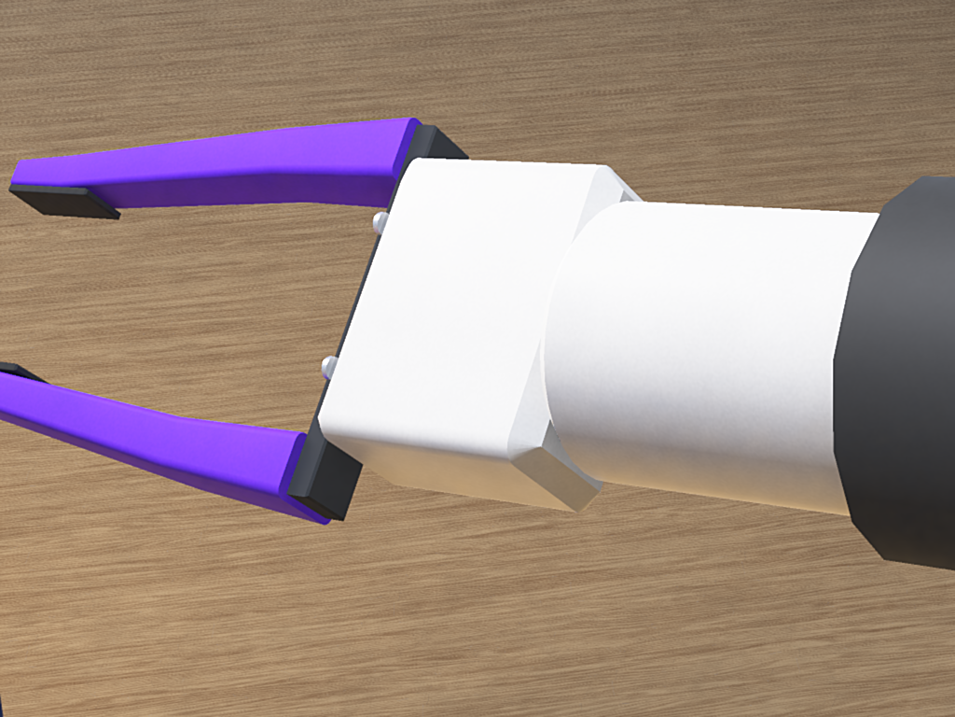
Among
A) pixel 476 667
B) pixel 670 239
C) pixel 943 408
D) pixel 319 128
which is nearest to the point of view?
pixel 943 408

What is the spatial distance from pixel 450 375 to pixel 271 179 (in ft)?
0.303

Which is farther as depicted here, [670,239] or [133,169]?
[133,169]

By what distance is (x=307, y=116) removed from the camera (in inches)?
138.70

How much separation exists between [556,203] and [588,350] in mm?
43

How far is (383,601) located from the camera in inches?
87.42

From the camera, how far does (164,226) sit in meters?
3.123

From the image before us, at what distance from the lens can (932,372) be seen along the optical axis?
36.2cm

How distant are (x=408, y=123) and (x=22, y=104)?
127.15 inches

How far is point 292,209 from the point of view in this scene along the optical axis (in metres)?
3.168

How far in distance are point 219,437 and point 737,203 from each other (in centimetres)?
272.2

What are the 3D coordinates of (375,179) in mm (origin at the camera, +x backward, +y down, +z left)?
(-485, -40, 23)

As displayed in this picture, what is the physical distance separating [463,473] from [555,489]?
2.0 cm

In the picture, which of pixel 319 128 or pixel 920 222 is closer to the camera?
pixel 920 222

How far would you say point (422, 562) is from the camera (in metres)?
2.287

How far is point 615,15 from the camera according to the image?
396.7cm

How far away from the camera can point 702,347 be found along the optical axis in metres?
0.396

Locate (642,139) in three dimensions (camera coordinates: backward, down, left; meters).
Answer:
(-3.393, -0.338, -0.255)

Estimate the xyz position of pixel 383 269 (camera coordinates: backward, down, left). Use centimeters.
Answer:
(-45.9, -1.9, 2.0)

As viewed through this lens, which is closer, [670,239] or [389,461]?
[670,239]

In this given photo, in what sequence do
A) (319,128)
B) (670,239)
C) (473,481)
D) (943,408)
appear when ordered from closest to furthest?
(943,408) < (670,239) < (473,481) < (319,128)

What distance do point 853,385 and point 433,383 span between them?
0.099 meters

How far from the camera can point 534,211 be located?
0.444m
